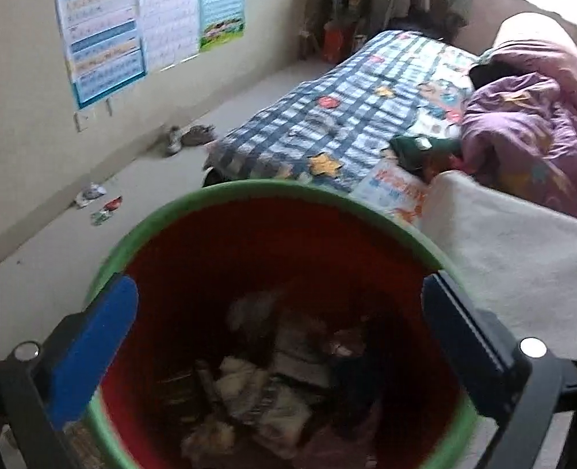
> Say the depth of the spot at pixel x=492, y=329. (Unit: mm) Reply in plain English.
From the viewpoint of this photo, the spot at pixel x=492, y=329 is 80 millimeters away.
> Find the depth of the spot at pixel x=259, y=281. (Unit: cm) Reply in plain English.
The range from the camera to the spot at pixel x=259, y=281 is 31.6 centimeters.
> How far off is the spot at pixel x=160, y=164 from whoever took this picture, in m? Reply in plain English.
From the viewpoint of this photo, the spot at pixel x=160, y=164 is 1.597 meters away.
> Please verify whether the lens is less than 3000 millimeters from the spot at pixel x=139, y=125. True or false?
true
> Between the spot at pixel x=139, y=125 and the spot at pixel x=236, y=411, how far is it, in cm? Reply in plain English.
From the spot at pixel x=236, y=411 to the spot at pixel x=139, y=125 it is 162.2 centimeters.
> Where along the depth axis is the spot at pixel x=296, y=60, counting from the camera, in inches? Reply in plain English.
The spot at pixel x=296, y=60 lies at roughly 100.6 inches from the camera.
